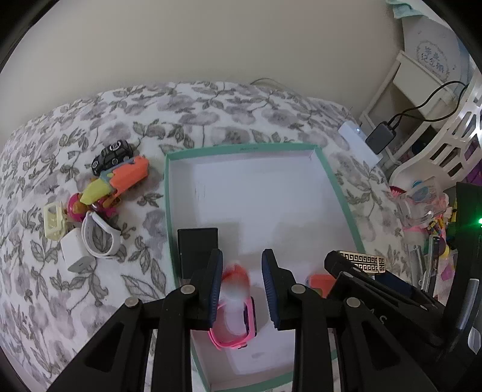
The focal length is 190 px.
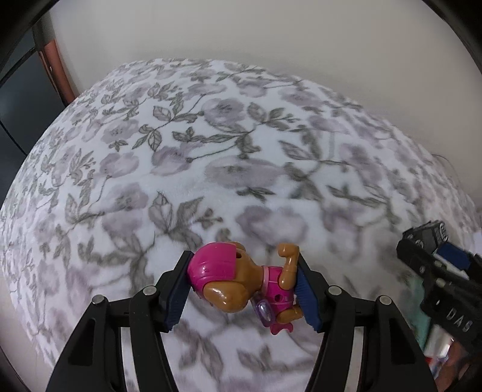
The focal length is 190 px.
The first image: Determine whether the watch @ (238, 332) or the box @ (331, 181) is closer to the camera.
the watch
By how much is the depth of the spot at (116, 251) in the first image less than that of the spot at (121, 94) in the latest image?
10.1 cm
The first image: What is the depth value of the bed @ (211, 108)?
around 31.1 cm
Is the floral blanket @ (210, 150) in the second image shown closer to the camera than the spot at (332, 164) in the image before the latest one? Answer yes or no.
yes
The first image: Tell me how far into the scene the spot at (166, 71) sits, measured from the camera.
around 33.3 cm
